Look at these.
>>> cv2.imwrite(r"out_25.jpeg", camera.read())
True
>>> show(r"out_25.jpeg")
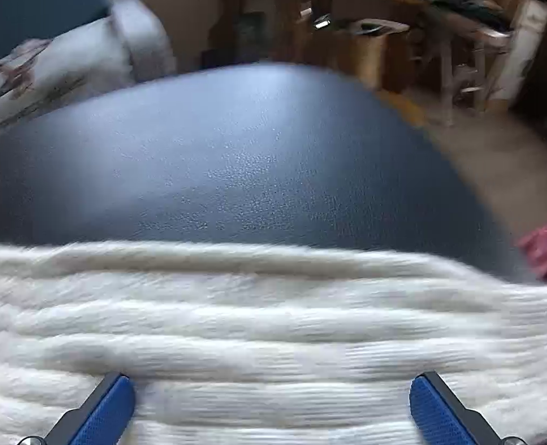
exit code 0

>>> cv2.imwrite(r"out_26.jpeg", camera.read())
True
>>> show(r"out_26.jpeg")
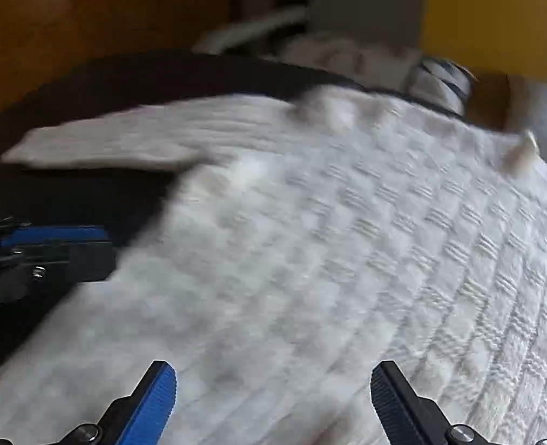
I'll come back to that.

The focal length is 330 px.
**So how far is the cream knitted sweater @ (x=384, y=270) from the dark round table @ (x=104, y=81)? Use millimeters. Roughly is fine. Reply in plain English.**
Looks like 603 mm.

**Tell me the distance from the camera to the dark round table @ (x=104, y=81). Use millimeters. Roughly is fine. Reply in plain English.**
It's 531 mm away.

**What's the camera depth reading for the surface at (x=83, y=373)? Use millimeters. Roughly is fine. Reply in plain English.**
Around 137 mm.

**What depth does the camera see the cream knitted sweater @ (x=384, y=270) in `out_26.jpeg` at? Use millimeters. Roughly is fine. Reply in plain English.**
Estimated at 167 mm.

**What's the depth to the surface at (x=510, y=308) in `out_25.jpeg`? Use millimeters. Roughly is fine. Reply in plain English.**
118 mm or so.

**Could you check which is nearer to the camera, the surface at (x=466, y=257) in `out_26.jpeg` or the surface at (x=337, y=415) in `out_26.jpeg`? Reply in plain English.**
The surface at (x=337, y=415) in `out_26.jpeg` is closer to the camera.

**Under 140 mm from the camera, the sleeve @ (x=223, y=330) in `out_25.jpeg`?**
Yes.

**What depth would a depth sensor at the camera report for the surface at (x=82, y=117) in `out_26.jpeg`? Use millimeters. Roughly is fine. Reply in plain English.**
Estimated at 406 mm.

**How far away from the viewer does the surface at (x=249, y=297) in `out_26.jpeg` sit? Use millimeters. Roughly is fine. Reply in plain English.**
That's 162 mm.

